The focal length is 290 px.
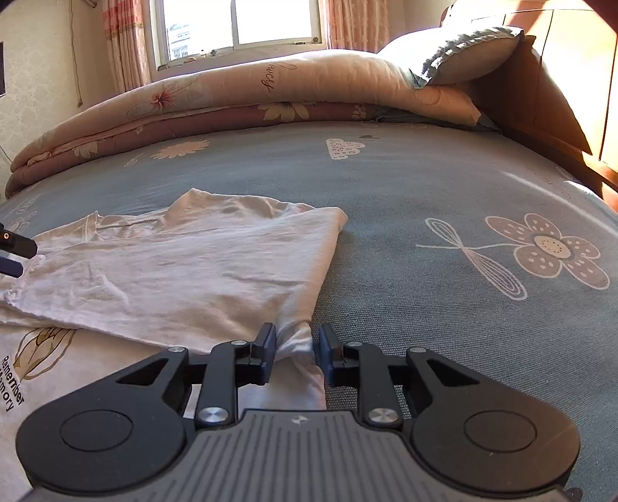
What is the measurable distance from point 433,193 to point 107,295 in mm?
361

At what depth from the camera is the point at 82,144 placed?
762 millimetres

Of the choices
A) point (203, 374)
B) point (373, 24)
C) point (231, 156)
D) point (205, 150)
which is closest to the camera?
point (203, 374)

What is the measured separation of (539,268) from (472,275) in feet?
0.265

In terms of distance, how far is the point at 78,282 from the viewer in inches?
8.77

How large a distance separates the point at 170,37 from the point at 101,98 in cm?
83.3

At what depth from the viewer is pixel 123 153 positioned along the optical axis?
0.736 metres

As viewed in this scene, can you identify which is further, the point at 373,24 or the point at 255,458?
the point at 373,24

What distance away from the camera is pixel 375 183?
1.111 ft

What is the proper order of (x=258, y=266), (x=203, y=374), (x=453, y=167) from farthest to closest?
(x=453, y=167) → (x=258, y=266) → (x=203, y=374)

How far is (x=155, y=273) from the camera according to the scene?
8.69 inches

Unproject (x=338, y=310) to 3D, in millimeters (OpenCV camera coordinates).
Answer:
(25, 28, 181)

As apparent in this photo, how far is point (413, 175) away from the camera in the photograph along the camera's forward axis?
1.173 ft

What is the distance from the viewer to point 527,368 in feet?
0.409

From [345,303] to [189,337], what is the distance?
101mm

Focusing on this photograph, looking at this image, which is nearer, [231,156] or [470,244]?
[470,244]

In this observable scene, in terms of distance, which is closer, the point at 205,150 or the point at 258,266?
the point at 258,266

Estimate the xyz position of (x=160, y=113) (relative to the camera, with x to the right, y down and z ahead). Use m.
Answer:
(-0.422, -0.462, 0.710)

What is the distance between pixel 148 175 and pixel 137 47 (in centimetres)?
224.4

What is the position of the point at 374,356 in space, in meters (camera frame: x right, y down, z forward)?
(0.024, 0.029, 0.087)

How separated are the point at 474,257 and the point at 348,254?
0.111 m

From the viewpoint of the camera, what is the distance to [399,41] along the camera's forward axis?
0.789 metres

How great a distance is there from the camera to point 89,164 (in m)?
0.745
